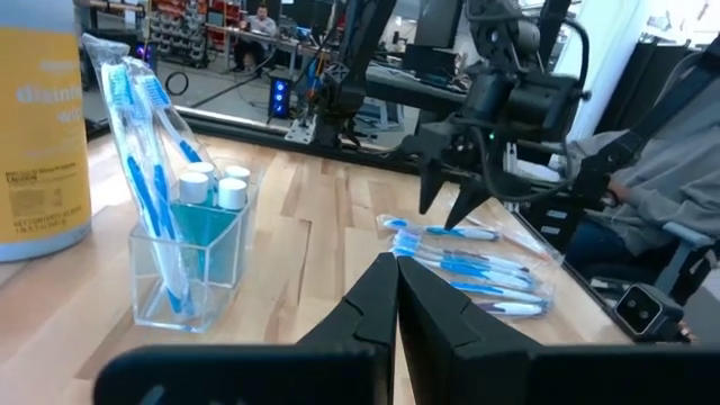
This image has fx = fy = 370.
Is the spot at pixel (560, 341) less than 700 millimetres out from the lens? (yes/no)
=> Yes.
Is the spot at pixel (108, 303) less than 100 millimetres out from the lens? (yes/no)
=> No.
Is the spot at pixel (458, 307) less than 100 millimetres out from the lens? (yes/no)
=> Yes.
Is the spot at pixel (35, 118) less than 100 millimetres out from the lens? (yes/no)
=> No.
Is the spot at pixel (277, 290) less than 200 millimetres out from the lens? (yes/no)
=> No.
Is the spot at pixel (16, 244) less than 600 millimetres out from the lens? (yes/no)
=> Yes.
